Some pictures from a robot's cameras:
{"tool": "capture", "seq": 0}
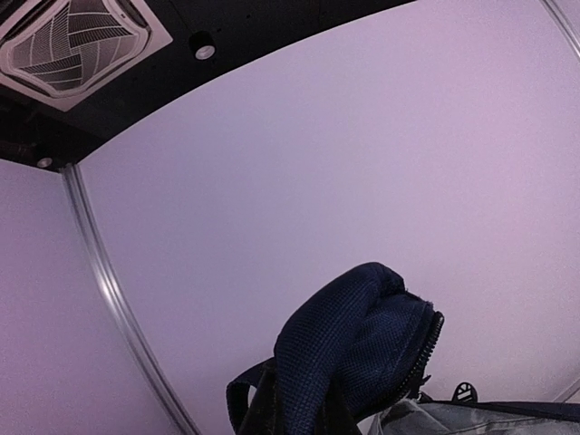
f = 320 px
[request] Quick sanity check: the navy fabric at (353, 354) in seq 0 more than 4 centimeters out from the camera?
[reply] yes
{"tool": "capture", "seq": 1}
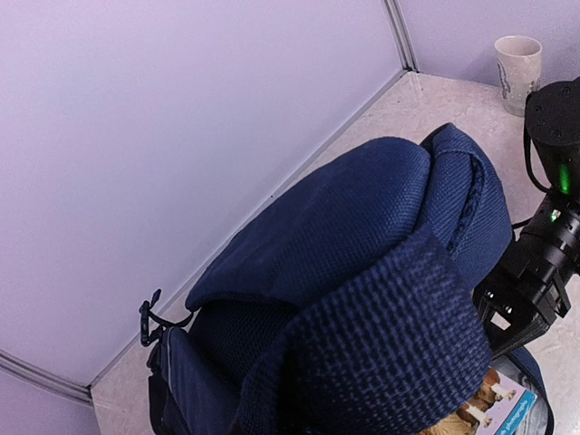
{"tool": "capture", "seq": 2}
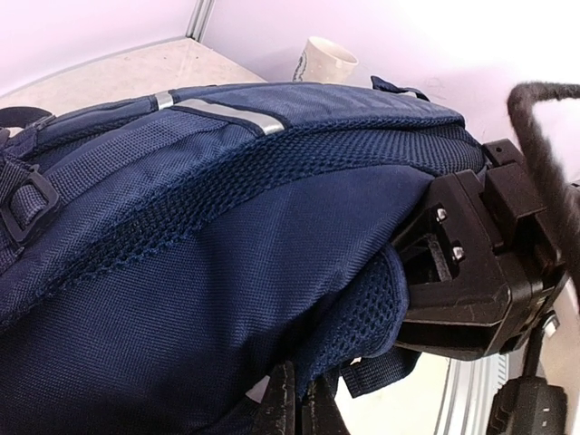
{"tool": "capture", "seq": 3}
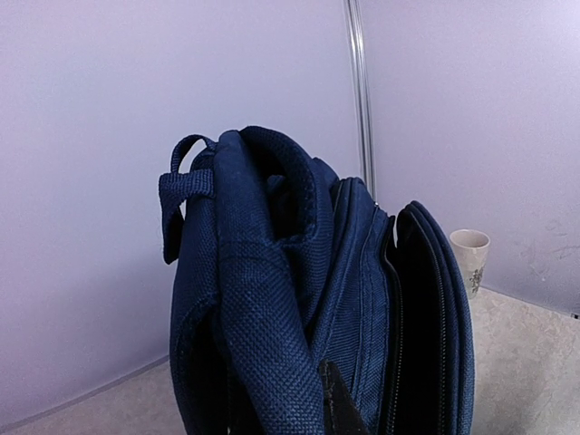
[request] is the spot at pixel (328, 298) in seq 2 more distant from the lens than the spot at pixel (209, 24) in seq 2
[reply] no
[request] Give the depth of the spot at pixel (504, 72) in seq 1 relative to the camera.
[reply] 44.5 centimeters
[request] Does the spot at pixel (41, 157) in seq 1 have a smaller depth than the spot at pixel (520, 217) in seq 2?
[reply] no
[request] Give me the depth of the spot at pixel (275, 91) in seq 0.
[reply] 54.6 centimeters
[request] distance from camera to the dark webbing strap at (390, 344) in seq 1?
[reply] 5.4 centimeters
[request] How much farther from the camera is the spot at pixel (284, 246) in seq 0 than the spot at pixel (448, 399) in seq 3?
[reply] 45.3 centimeters
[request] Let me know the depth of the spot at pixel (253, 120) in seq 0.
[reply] 54.7 centimeters
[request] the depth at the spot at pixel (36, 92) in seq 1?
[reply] 34.8 centimeters
